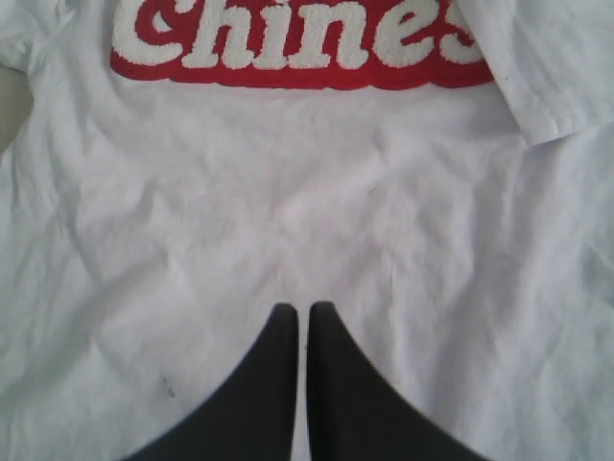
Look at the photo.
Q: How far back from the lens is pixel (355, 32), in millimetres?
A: It's about 277 mm away.
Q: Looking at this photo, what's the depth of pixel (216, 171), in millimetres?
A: 285 mm from the camera.
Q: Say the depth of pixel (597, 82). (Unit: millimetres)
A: 212 mm, roughly.
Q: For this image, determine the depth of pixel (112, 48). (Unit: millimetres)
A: 341 mm, roughly.
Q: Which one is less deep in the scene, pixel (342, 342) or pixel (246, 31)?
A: Pixel (342, 342) is closer to the camera.
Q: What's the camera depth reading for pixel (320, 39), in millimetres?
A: I'd estimate 285 mm.
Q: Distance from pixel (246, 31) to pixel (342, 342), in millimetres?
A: I get 258 mm.
